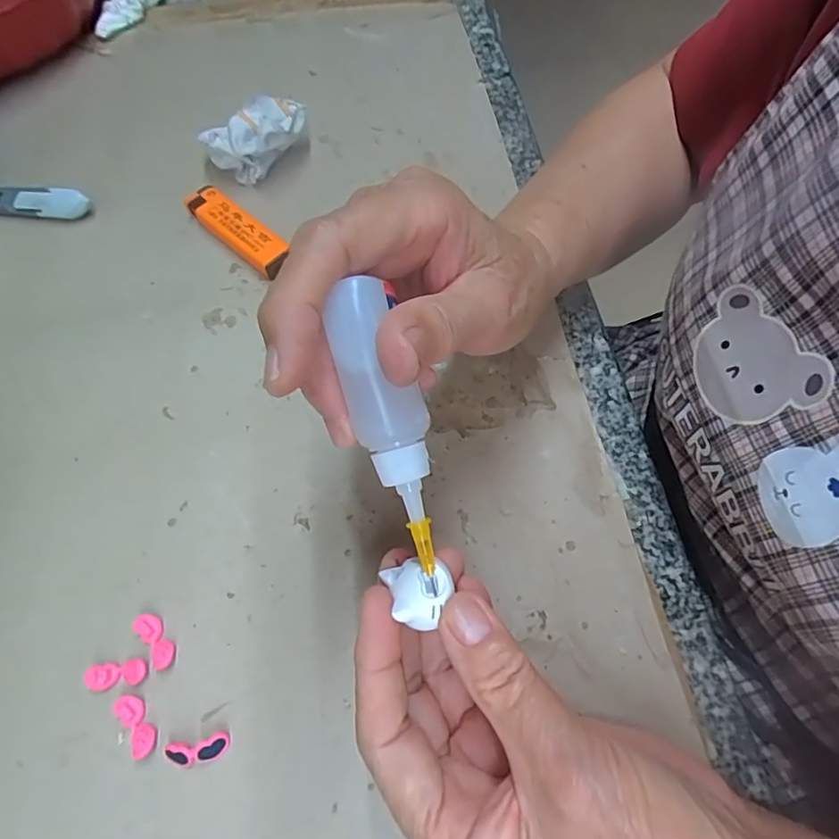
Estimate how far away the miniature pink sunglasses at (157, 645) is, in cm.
21.9
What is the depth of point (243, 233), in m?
0.316
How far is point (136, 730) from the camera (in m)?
0.204
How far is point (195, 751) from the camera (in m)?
0.199
